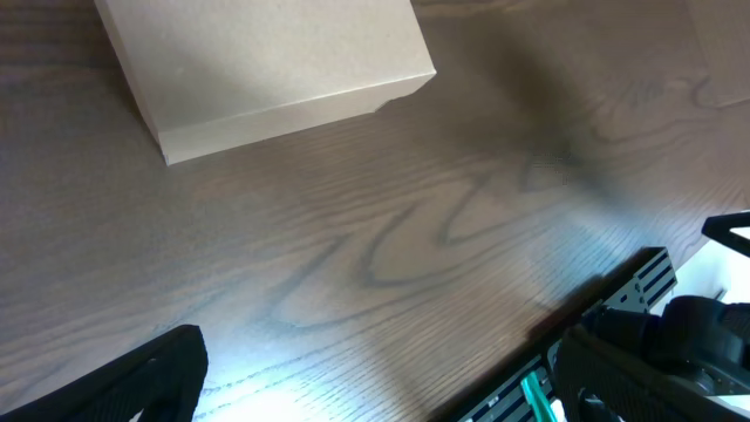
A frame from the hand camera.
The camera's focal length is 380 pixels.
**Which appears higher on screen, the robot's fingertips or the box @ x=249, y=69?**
In the photo, the box @ x=249, y=69 appears higher than the robot's fingertips.

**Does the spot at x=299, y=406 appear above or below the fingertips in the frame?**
The spot at x=299, y=406 appears below the fingertips in the frame.

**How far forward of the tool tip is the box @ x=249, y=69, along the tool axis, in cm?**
The box @ x=249, y=69: 16.7cm.

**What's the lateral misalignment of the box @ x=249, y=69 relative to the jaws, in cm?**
I'd say 7.6cm left.

